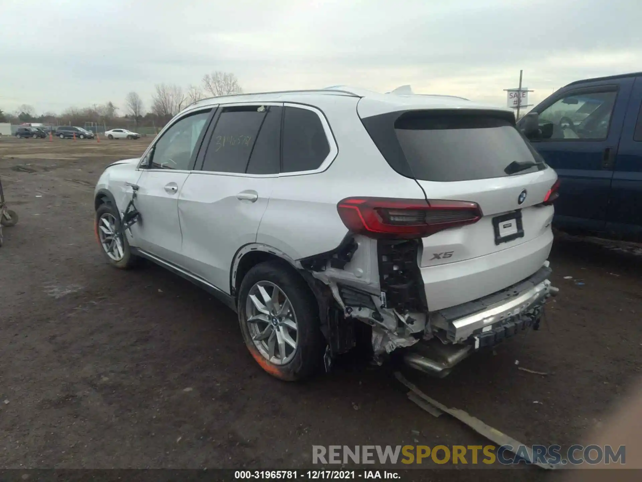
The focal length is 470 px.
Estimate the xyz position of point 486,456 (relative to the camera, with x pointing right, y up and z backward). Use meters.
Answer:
(0.91, -1.19, -2.61)

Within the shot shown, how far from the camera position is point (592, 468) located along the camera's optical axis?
2.53 metres

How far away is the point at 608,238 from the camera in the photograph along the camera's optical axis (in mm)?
5352

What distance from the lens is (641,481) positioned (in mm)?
2439

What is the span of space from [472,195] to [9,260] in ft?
19.5

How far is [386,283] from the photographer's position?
2.48m

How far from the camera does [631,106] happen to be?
5043 millimetres

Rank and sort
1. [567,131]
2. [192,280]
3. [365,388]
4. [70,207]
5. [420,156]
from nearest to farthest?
[420,156], [365,388], [192,280], [567,131], [70,207]

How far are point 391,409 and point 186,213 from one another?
223 centimetres

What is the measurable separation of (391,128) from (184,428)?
2.14 metres

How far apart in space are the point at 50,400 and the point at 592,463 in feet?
10.8

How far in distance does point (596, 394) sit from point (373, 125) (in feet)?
7.61

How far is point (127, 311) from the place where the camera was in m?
4.52

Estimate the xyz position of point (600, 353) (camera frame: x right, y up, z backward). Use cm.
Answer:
(217, -88, -368)

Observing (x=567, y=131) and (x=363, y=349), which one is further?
(x=567, y=131)

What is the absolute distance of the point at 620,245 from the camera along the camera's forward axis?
21.7 ft

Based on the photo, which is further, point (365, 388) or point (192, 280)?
point (192, 280)

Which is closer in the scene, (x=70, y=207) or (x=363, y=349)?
(x=363, y=349)

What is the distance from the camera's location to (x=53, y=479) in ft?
8.02

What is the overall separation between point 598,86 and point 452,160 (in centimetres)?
384

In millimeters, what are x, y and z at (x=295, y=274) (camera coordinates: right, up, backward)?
(-166, -213, -3031)

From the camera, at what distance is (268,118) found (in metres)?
3.40

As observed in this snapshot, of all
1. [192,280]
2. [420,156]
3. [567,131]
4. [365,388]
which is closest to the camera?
[420,156]
